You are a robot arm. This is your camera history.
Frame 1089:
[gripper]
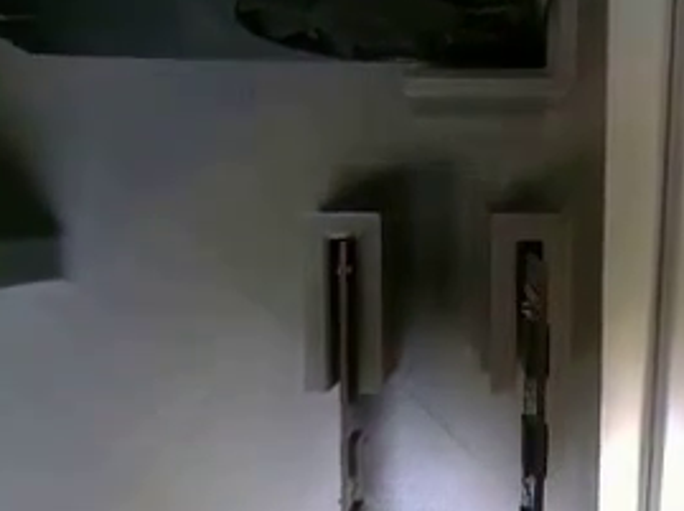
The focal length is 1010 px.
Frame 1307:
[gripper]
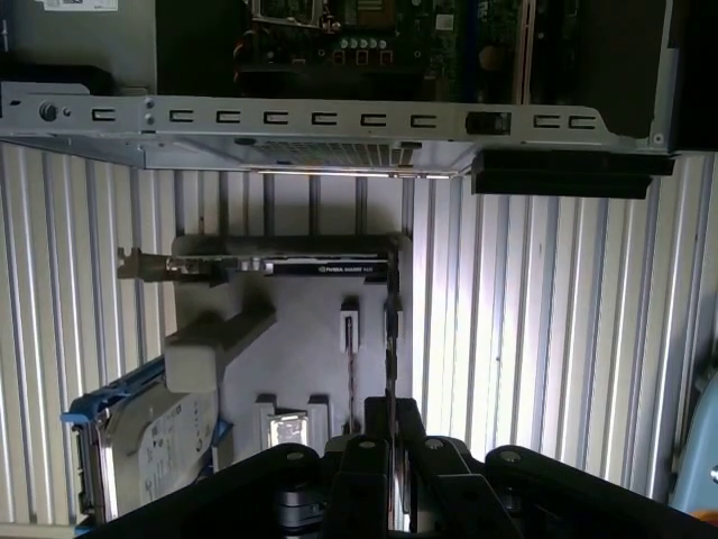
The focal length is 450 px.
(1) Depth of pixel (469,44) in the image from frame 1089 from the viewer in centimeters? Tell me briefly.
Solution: It's roughly 19 centimeters from the lens.
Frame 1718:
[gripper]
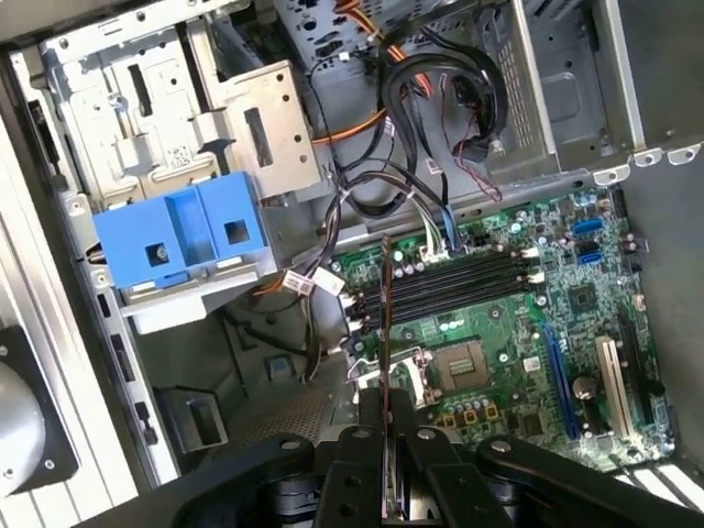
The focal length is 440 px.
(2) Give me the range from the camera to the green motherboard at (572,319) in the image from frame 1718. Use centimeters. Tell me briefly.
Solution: It's 36 centimeters away.
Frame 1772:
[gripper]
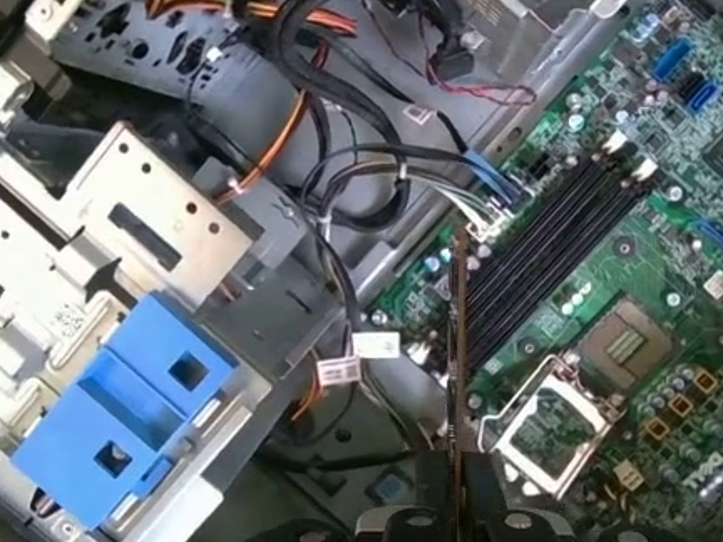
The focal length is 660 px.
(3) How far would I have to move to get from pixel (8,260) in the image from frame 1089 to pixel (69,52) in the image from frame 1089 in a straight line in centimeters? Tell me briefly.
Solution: Roughly 4 centimeters.
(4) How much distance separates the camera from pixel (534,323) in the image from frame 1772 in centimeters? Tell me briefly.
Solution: Maybe 36 centimeters.
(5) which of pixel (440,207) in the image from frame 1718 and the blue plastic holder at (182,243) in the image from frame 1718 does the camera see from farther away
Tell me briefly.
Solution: My answer is pixel (440,207) in the image from frame 1718.
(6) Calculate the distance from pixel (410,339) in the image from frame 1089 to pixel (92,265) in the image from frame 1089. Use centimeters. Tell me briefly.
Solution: Estimated: 7 centimeters.
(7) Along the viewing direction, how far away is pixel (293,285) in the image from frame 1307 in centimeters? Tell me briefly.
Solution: Around 37 centimeters.
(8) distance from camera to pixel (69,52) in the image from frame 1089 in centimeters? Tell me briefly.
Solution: It's 20 centimeters away.
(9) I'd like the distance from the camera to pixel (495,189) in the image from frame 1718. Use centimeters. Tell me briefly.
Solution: 36 centimeters, roughly.
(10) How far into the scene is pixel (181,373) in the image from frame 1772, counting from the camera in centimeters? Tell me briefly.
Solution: Pixel (181,373) in the image from frame 1772 sits about 23 centimeters away.
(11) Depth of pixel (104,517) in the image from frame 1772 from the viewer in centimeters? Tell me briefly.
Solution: Close to 24 centimeters.
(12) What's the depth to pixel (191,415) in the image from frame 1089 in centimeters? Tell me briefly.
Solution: The camera is 22 centimeters from pixel (191,415) in the image from frame 1089.
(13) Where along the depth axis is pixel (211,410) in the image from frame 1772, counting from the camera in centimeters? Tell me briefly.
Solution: Roughly 23 centimeters.
